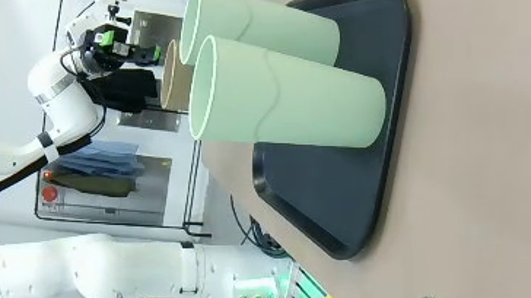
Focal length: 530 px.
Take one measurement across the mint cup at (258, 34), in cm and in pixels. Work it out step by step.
Physical size ≈ 17.0 cm
Edges: (182, 22), (338, 48)
Size in the image = sqrt((338 - 182)^2 + (48 - 22)^2) = 158 px
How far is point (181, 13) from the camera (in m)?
4.125
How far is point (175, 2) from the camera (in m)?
4.109
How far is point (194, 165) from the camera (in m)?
4.405
